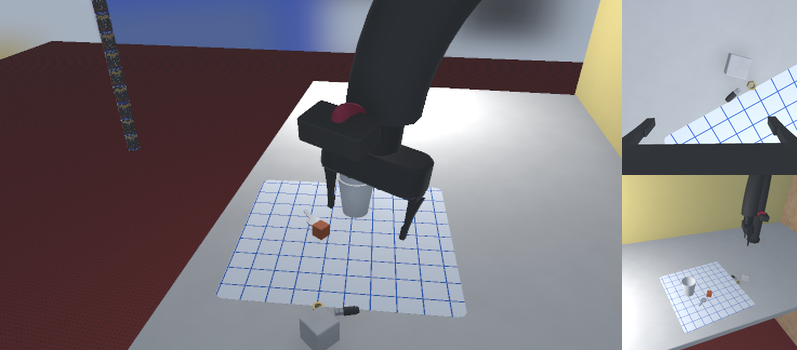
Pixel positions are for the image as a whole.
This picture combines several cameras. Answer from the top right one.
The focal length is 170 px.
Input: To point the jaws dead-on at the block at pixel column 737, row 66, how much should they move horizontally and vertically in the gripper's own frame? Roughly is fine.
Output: 0.03 m to the right; 0.01 m up
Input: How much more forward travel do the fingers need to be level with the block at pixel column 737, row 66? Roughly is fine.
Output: Approximately 0.17 m
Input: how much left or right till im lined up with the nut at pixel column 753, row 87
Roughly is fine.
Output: 0.07 m to the right
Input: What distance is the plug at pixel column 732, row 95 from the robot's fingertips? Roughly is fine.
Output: Approximately 0.20 m
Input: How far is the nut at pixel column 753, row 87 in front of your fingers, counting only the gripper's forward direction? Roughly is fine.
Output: Approximately 0.20 m
